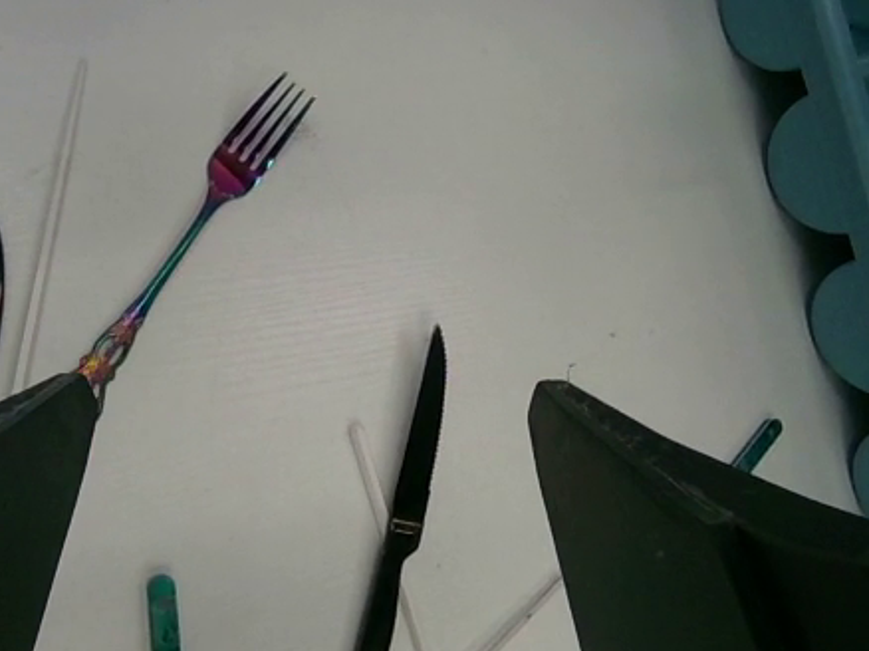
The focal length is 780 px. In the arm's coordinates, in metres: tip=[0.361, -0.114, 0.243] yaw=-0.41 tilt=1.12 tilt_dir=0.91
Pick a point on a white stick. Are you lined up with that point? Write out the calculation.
White stick: pixel (360, 443)
Spot straight below the gripper: (99, 421)
Offset right in the image ~ 0.130 m
Offset up in the image ~ -0.009 m
Image right, in the arm's axes = (cos(yaw), sin(yaw)) = (cos(-0.41), sin(-0.41)) = (0.917, -0.399)
Image up, in the arm's axes = (-sin(yaw), cos(yaw)) = (0.399, 0.917)
Move = offset right * image right + offset up * image up = 0.130 * (0.917, -0.399) + (-0.009) * (0.399, 0.917) = (0.116, -0.060) m
Target = tip + move = (0.361, -0.114) + (0.116, -0.060) = (0.477, -0.174) m
Distance to move = sqrt(0.116**2 + (-0.060)**2) = 0.131 m
Lined up (within 0.02 m)? 0.131 >= 0.02, so no
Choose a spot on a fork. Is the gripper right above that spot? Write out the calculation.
Fork: pixel (262, 130)
Spot straight below the gripper: (99, 421)
Offset right in the image ~ 0.072 m
Offset up in the image ~ 0.149 m
Image right, in the arm's axes = (cos(yaw), sin(yaw)) = (cos(-0.41), sin(-0.41)) = (0.917, -0.399)
Image up, in the arm's axes = (-sin(yaw), cos(yaw)) = (0.399, 0.917)
Move = offset right * image right + offset up * image up = 0.072 * (0.917, -0.399) + 0.149 * (0.399, 0.917) = (0.125, 0.108) m
Target = tip + move = (0.361, -0.114) + (0.125, 0.108) = (0.486, -0.006) m
Distance to move = sqrt(0.125**2 + 0.108**2) = 0.165 m
Lined up (within 0.02 m)? 0.165 >= 0.02, so no
